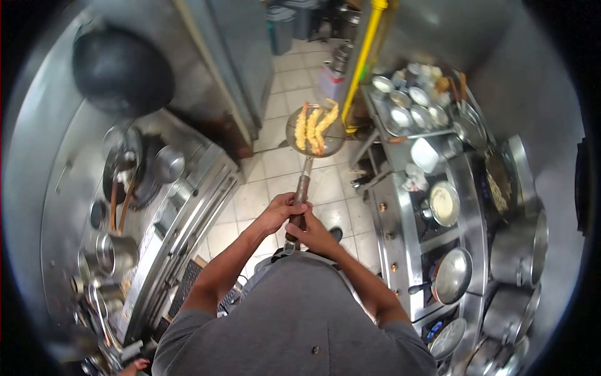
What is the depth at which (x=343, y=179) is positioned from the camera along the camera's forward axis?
62.14 inches

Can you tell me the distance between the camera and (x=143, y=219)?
836 mm

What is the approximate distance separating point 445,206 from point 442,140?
33.7 cm

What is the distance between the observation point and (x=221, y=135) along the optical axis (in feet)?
3.758

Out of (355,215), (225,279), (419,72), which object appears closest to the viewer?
(225,279)

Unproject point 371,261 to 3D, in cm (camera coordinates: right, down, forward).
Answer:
(59.9, 59.2, 137.9)

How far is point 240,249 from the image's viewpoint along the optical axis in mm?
421

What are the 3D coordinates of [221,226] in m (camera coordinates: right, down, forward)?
(-0.625, 0.334, 1.509)

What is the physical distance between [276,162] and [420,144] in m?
1.159

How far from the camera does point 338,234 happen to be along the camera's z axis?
1444 mm

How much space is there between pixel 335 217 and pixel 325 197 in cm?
17.1

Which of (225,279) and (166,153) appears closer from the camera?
(225,279)

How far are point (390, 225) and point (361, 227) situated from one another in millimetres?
567

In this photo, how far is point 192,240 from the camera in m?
1.365

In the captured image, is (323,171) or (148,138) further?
(323,171)

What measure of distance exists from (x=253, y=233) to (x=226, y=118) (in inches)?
32.93

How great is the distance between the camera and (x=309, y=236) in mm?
440

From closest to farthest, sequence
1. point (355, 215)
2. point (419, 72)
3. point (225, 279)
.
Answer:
point (225, 279), point (419, 72), point (355, 215)

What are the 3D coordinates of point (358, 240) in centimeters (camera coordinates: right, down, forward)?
(49.8, 42.9, 144.7)

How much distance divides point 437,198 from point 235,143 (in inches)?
50.73

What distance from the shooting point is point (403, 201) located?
78.7 centimetres

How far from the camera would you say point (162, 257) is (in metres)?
0.832
